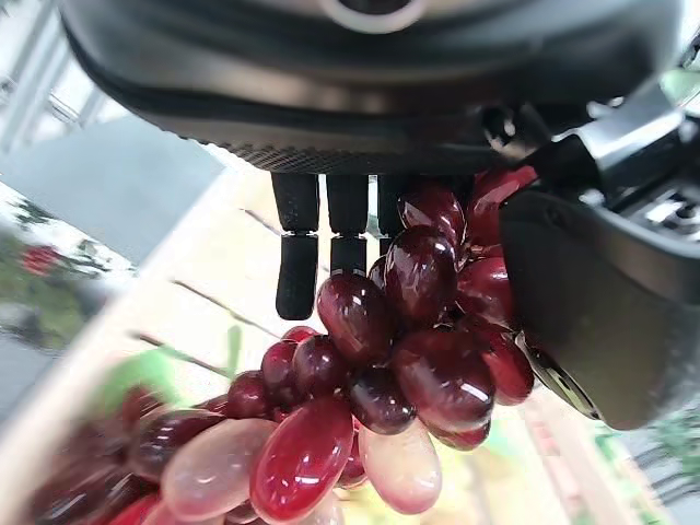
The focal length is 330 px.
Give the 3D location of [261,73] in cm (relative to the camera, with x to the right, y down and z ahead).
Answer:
(-1.5, -2.8, 4.6)

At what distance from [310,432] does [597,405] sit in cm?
6.4

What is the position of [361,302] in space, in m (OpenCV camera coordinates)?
(-0.002, 0.007, 0.084)

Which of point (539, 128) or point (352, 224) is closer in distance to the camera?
point (539, 128)

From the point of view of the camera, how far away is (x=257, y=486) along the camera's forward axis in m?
0.067

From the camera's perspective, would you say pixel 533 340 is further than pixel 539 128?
Yes

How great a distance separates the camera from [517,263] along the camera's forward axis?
7.3 cm

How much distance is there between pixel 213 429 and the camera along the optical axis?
0.079 meters

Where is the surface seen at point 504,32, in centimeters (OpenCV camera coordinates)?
(1.7, -3.0, 4.1)

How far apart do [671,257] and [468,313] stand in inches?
1.64

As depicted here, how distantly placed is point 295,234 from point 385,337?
0.073 metres

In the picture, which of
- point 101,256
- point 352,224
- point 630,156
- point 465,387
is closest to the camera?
point 630,156

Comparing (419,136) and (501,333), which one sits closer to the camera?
(419,136)

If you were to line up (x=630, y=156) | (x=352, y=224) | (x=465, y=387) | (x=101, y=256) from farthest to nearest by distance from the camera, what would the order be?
(x=101, y=256) > (x=352, y=224) > (x=465, y=387) > (x=630, y=156)

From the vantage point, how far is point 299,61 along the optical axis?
0.045 m

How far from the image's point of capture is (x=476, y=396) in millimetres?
68

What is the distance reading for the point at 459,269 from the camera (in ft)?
0.292

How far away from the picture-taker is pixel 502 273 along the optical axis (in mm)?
79

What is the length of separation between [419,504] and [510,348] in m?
0.047

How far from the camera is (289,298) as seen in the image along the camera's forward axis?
0.440 ft

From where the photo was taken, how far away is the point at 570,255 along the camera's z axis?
61 millimetres

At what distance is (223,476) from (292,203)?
0.298 ft
